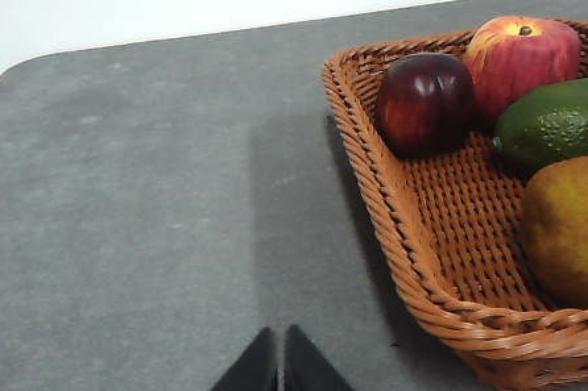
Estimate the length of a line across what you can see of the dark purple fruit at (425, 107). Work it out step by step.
Actual span ≈ 6.3 cm
Endpoints: (412, 54), (436, 152)
Span in pixels = sqrt((436 - 412)^2 + (152 - 54)^2) = 101 px
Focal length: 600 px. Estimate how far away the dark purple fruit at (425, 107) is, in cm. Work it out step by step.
Distance from the camera = focal length * actual span / span in pixels = 600 * 6.3 / 101 = 37.4 cm
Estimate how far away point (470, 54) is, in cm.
38.0
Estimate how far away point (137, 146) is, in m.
0.471
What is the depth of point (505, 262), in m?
0.293
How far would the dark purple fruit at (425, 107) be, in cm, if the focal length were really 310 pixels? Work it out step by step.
Distance from the camera = focal length * actual span / span in pixels = 310 * 6.3 / 101 = 19.3 cm
